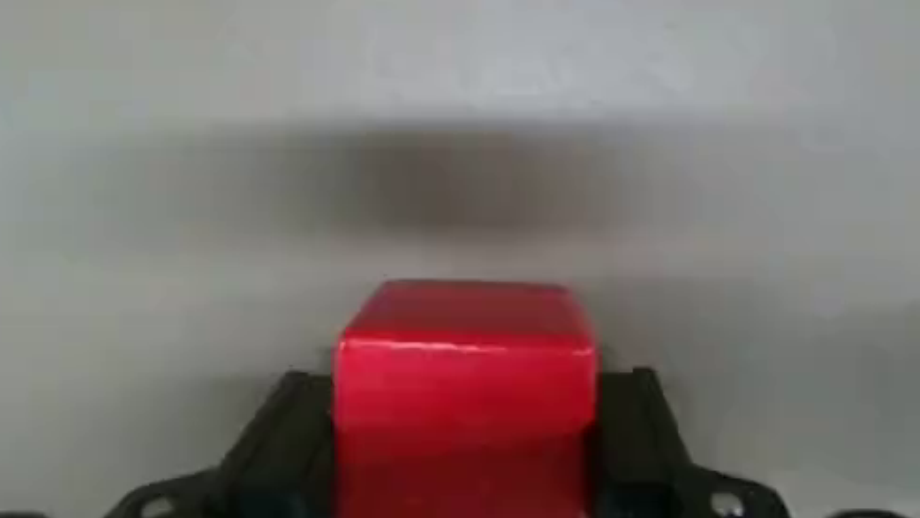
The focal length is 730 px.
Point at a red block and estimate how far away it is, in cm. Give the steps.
Pixel: (461, 460)
Endpoints: (335, 430), (584, 436)
Size in pixels = sqrt((584 - 335)^2 + (436 - 430)^2) = 249 px
Physical size: about 4.2 cm
Distance = focal length * physical size / size in pixels = 730 * 4.2 / 249 = 12.3 cm
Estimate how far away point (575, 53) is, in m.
0.18
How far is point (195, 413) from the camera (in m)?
0.18
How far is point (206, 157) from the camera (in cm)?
18.1
